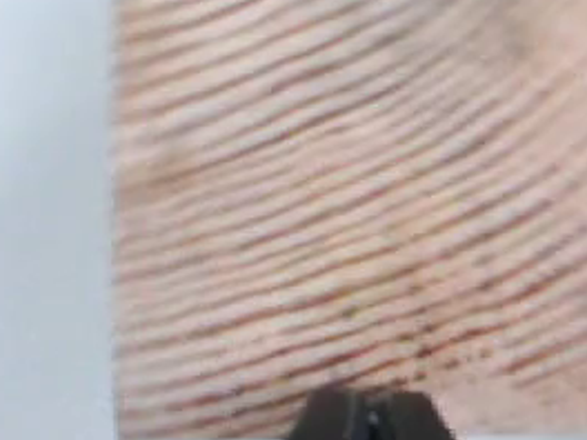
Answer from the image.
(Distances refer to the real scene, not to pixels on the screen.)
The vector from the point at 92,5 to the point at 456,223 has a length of 11 cm.
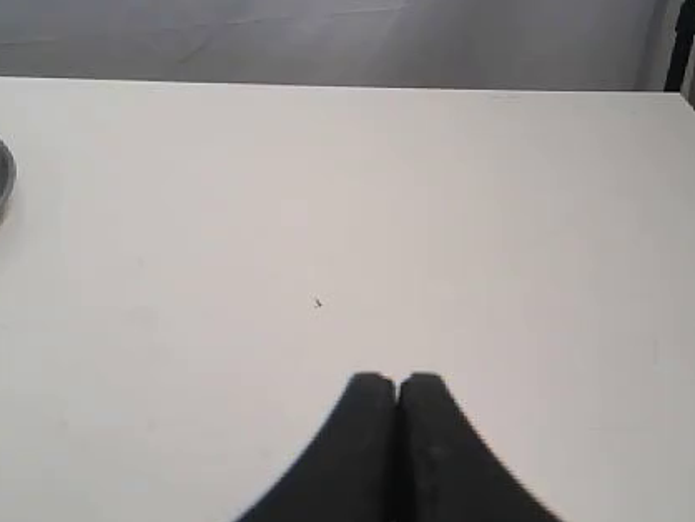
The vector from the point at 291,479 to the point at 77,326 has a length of 36 cm.
